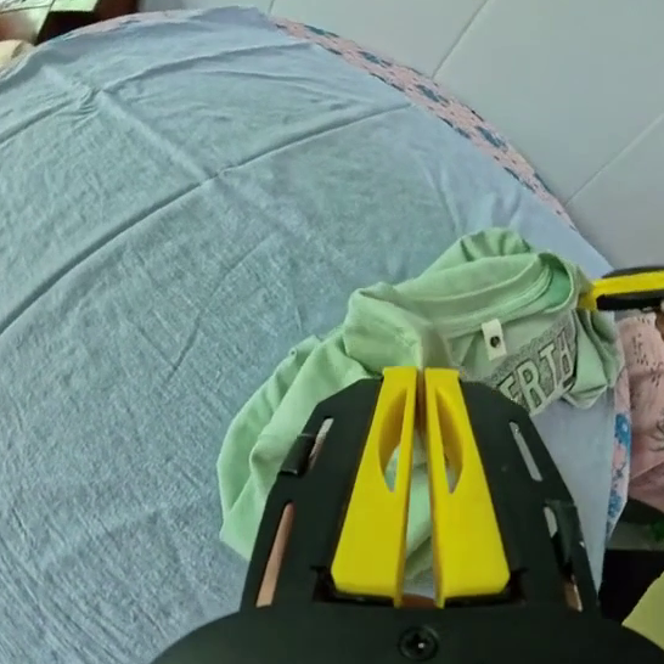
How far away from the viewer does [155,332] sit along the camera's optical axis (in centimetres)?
38.7

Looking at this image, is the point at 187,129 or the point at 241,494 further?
the point at 187,129

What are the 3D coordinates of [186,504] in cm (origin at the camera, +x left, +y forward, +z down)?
(15.7, 31.5, 16.6)

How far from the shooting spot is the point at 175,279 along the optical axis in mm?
425

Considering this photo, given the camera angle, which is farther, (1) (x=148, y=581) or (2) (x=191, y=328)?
(2) (x=191, y=328)

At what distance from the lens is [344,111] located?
751 mm

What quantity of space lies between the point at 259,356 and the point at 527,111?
143.8 centimetres

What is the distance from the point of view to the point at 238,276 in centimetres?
45.5

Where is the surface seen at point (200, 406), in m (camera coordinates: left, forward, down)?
(0.147, 0.366, 0.077)

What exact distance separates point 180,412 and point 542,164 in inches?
59.79

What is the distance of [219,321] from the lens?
0.418 metres

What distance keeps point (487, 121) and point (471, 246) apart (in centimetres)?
105.0

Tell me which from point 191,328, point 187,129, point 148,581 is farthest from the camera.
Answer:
point 187,129

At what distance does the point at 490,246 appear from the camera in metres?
0.567

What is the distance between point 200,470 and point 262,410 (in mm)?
92

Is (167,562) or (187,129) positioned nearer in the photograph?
(167,562)

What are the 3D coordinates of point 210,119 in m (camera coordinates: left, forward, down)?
(0.248, 0.589, -0.400)

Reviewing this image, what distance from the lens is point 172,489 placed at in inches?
12.49

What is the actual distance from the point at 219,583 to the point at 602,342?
32.81 inches

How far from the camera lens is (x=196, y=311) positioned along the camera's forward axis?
414 millimetres

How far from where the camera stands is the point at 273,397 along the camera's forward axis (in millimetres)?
357

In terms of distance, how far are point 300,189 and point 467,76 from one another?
3.719ft

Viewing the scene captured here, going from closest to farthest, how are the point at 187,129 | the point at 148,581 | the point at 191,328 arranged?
the point at 148,581 → the point at 191,328 → the point at 187,129
